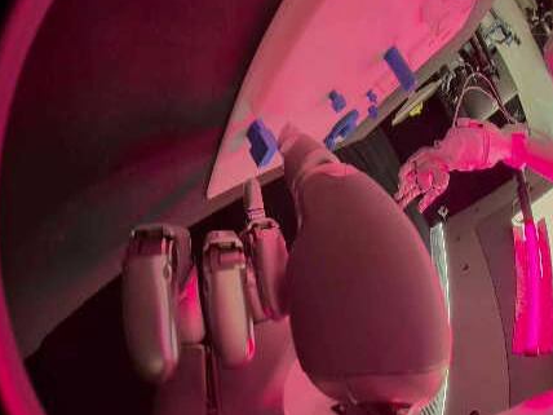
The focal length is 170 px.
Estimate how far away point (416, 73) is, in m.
0.31
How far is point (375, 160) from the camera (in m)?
1.65
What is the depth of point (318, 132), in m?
0.26
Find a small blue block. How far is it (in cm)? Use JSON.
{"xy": [262, 142], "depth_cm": 12.4}
